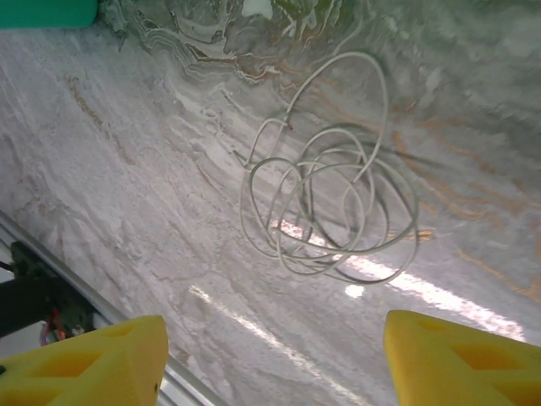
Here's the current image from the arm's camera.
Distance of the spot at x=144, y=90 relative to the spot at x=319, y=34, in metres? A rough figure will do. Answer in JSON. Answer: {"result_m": 0.15}
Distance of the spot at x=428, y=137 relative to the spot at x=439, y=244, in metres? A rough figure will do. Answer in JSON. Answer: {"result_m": 0.05}
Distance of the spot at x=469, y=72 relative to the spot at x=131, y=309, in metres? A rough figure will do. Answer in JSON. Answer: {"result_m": 0.34}
